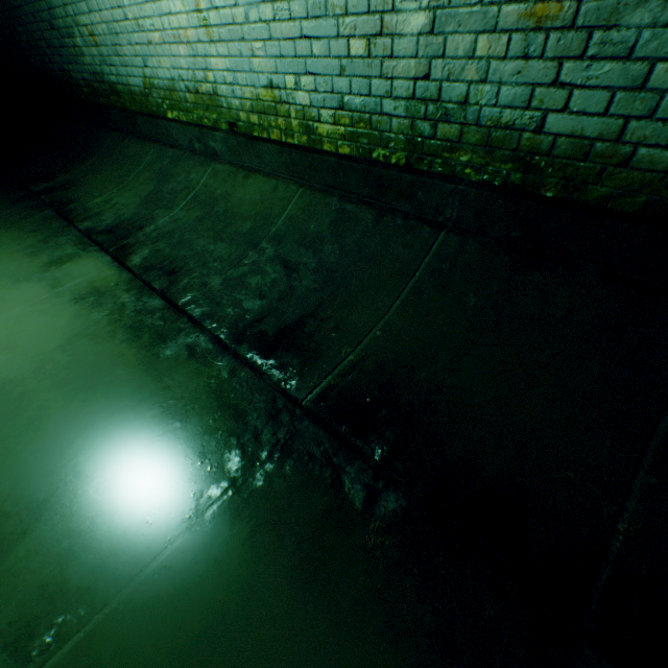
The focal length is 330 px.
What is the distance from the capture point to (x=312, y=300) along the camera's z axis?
2148 millimetres

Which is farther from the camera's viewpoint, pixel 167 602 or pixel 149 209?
pixel 149 209

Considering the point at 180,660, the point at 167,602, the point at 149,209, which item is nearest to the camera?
the point at 180,660

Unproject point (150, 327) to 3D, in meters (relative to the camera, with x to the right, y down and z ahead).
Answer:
(-1.30, -0.05, 2.38)

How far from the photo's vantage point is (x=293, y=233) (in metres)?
2.54

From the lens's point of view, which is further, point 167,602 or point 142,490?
point 142,490

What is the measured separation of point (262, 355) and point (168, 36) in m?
3.21

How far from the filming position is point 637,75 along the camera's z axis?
129 centimetres

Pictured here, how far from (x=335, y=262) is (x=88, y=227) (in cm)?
277

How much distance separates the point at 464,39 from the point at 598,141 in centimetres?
78

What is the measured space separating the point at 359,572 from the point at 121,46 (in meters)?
5.27

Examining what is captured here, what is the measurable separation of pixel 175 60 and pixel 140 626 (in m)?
4.20

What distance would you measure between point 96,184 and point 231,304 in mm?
3311

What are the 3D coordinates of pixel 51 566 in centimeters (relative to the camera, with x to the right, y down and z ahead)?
(-116, 95, 137)

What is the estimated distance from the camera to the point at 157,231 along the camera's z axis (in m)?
3.09

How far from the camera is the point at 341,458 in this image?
1.58 metres

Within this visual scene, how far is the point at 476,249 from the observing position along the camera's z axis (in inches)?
74.6

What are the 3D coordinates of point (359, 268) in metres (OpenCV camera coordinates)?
(0.17, -0.42, 2.17)

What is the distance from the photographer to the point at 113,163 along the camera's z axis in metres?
4.30

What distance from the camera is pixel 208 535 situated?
1397mm

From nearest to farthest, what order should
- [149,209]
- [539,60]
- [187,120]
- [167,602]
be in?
[167,602] < [539,60] < [149,209] < [187,120]

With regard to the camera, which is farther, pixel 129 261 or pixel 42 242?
pixel 42 242

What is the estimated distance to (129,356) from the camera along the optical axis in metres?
2.19
